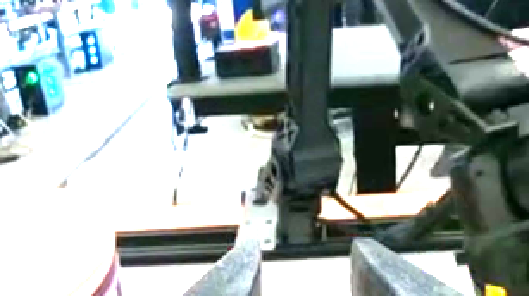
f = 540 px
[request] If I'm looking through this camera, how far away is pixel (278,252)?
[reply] approximately 656 millimeters
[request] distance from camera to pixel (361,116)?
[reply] approximately 918 millimeters
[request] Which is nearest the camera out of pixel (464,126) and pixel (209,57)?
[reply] pixel (464,126)
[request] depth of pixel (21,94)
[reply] approximately 4329 millimeters
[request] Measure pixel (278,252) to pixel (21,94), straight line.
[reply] approximately 4212 millimeters
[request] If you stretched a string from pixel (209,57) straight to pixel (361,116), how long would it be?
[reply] approximately 352 millimeters
